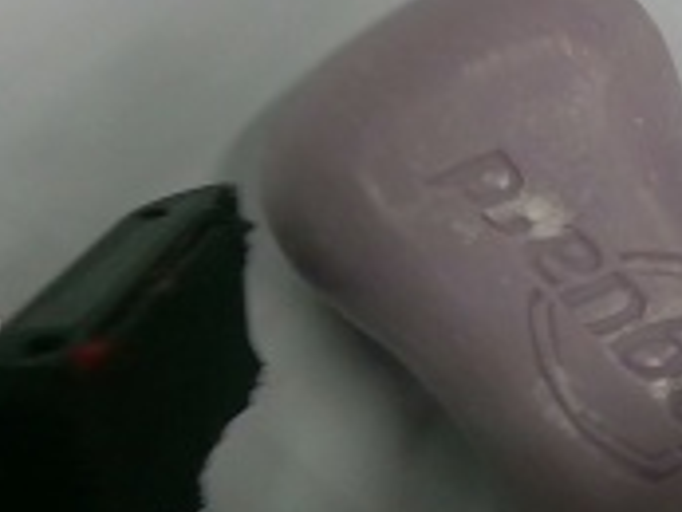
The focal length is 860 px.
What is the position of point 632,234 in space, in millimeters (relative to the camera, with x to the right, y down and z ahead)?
(30, -2, 86)

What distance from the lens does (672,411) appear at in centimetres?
8.4

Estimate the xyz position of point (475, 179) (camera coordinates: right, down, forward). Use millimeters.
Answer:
(14, -8, 88)

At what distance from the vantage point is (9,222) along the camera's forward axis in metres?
0.13

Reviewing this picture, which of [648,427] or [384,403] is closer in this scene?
[648,427]

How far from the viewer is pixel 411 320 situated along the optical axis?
91 millimetres

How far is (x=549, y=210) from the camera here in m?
0.09

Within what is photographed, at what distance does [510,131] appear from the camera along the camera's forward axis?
0.09 m

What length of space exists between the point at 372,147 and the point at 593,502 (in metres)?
0.04

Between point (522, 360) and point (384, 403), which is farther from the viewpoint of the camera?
point (384, 403)

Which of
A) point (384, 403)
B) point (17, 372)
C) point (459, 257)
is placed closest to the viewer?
point (17, 372)

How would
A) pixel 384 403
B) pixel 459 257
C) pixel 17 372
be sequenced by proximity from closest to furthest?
pixel 17 372 < pixel 459 257 < pixel 384 403

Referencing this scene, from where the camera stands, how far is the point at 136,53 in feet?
0.41

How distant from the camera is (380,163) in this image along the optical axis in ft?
0.29

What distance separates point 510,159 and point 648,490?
37mm

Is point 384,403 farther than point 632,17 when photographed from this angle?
Yes

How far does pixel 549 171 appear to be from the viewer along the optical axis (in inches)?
3.42

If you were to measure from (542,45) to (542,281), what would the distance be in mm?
25

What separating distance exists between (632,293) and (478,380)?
1.8cm

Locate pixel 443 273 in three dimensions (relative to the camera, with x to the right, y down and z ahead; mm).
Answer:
(11, 2, 89)

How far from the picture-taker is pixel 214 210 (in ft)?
0.30

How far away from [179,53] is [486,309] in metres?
0.06

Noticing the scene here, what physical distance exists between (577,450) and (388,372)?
38mm
